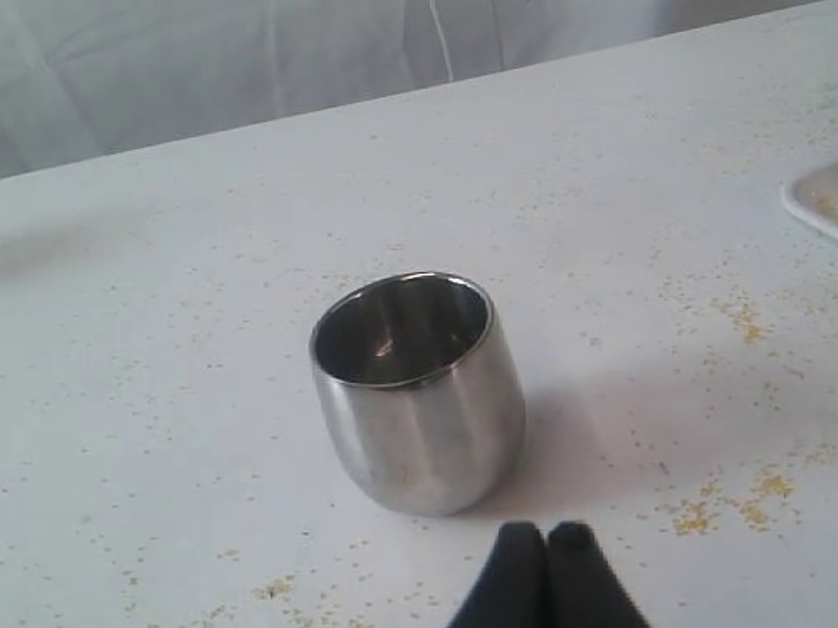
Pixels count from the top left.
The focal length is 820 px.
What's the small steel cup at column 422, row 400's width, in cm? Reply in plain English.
For the small steel cup at column 422, row 400, the width is 6.8 cm.
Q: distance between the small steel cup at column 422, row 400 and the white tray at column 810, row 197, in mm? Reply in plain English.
The 3D distance between the small steel cup at column 422, row 400 and the white tray at column 810, row 197 comes to 291 mm.
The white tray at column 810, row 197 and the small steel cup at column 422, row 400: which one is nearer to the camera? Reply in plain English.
From the camera's viewpoint, the closer of the white tray at column 810, row 197 and the small steel cup at column 422, row 400 is the small steel cup.
